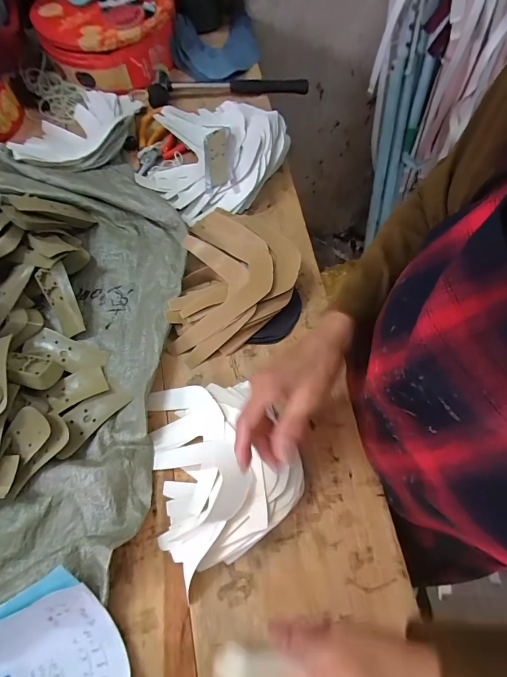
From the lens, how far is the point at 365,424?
14.04 inches

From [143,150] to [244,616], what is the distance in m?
0.660

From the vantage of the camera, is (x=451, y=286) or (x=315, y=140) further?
(x=315, y=140)

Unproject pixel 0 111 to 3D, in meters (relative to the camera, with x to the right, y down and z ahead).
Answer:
(-0.417, -0.371, 0.576)

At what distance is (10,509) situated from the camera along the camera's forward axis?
366 millimetres

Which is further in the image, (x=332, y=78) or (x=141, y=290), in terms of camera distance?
(x=332, y=78)

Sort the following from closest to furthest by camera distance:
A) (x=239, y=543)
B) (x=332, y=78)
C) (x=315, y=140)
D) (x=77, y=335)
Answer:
1. (x=239, y=543)
2. (x=77, y=335)
3. (x=332, y=78)
4. (x=315, y=140)

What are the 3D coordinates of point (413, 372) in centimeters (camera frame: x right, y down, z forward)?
(10.1, 2.3, 21.3)

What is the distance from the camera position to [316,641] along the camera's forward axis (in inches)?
9.29

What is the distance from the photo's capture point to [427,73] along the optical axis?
2.443 ft

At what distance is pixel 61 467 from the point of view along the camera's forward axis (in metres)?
0.375

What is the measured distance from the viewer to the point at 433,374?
0.659 ft

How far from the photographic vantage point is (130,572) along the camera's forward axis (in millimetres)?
349

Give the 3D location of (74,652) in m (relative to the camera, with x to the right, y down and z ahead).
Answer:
(-0.182, 0.320, 0.317)

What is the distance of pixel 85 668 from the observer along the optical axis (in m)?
0.310

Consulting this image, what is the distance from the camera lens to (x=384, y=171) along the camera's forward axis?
35.33 inches

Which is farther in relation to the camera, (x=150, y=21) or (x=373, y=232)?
(x=373, y=232)

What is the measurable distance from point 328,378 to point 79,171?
51.4 cm

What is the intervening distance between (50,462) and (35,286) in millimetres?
238

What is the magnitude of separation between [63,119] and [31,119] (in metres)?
0.053

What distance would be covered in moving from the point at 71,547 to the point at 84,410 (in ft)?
0.491

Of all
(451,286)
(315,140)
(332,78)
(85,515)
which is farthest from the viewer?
(315,140)

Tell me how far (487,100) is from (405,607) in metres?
0.442
